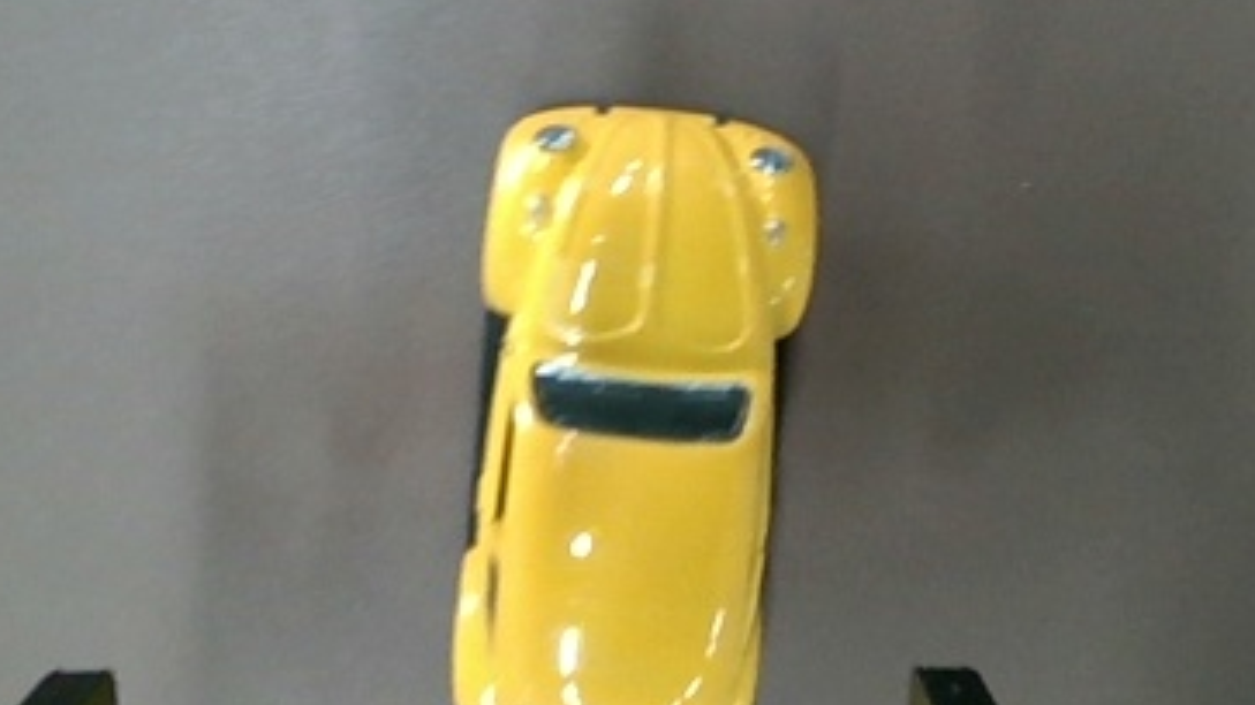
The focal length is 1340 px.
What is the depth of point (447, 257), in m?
0.210
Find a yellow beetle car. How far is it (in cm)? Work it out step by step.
Location: (648, 233)
Edges: (481, 452), (771, 473)
Size in pixels = √((771 − 481)² + (473 − 452)²) = 291 px
Physical size ≈ 4.0 cm
Distance from the camera = focal length × physical size / size in pixels = 1340 × 4.0 / 291 = 18.4 cm
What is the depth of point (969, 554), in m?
0.215
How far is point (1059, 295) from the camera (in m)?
0.210
